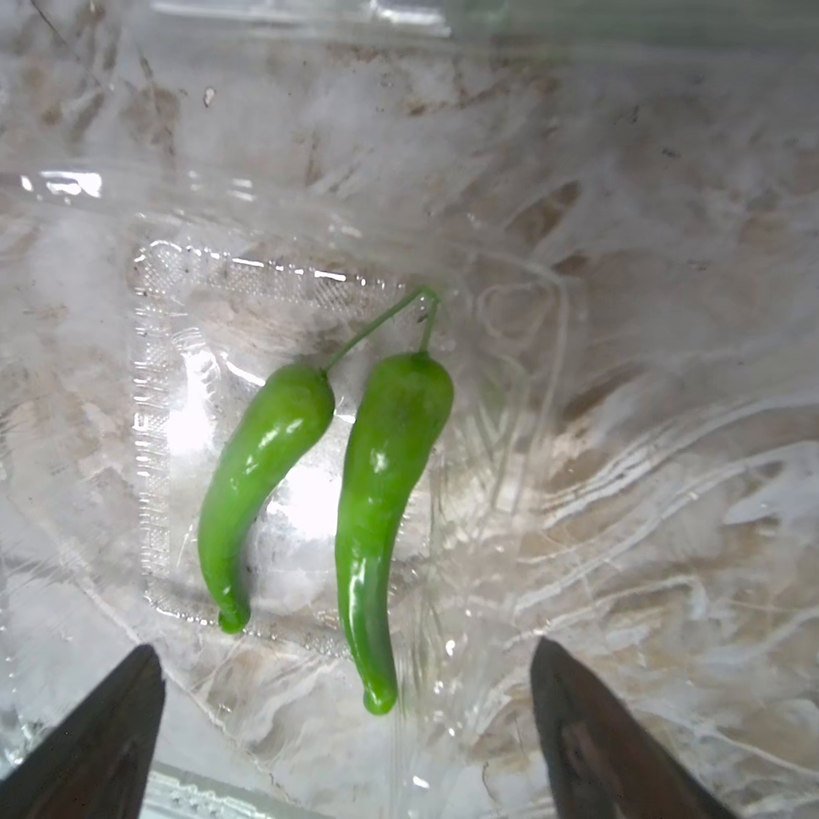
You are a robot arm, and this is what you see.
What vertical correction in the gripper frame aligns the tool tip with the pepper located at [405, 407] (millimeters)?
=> Go 37 mm up.
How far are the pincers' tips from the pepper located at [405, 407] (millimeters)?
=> I estimate 55 mm.
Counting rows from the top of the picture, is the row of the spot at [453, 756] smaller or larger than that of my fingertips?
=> The row number is larger for the spot at [453, 756].
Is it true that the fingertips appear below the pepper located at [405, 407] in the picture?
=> Yes.
